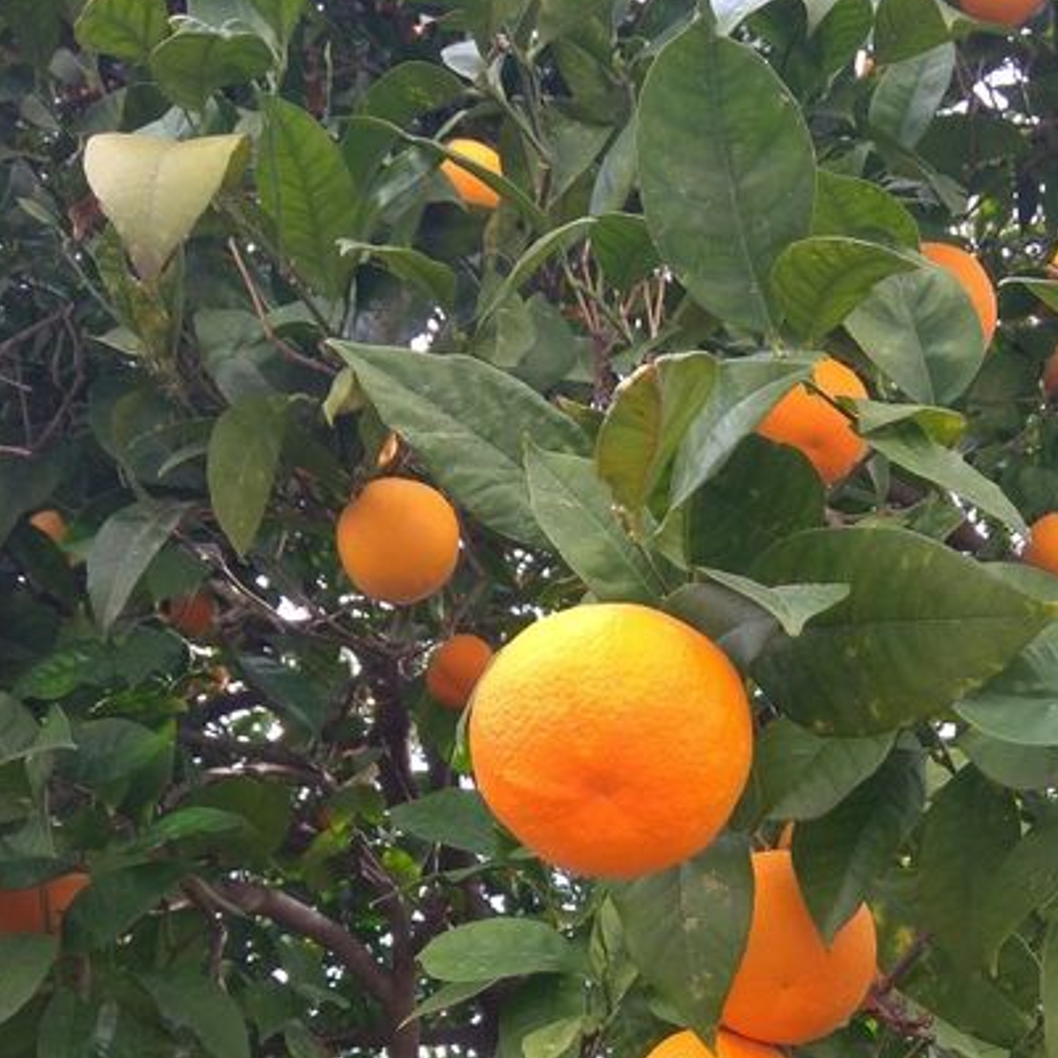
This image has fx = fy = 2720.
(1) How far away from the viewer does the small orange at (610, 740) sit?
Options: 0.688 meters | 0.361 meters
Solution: 0.688 meters
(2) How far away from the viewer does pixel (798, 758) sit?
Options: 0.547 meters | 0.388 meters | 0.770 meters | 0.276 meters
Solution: 0.770 meters
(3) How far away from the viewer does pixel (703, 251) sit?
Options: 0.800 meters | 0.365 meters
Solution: 0.800 meters
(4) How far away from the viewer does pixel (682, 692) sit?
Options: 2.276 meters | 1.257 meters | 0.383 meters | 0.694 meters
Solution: 0.694 meters
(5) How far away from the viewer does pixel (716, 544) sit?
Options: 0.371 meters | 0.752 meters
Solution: 0.752 meters
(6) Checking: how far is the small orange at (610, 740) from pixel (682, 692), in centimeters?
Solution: 2.3 centimeters
